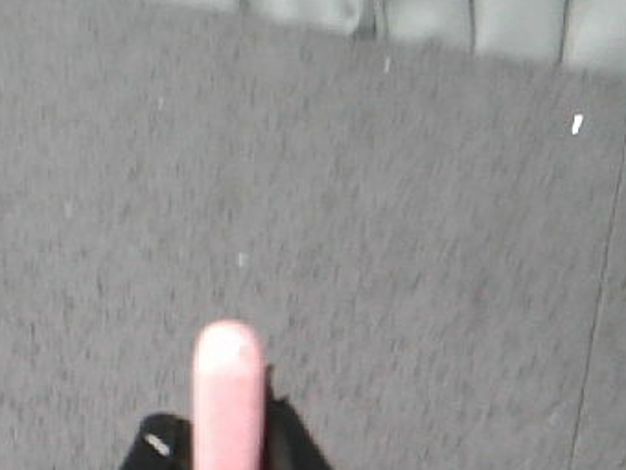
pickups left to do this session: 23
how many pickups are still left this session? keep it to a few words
23 pickups

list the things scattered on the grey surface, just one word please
specks

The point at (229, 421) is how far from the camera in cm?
9.4

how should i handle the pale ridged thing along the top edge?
come up to it slowly and touch it gently, since it's hard to tell how firm it is.

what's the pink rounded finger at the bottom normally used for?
gripping and picking things up

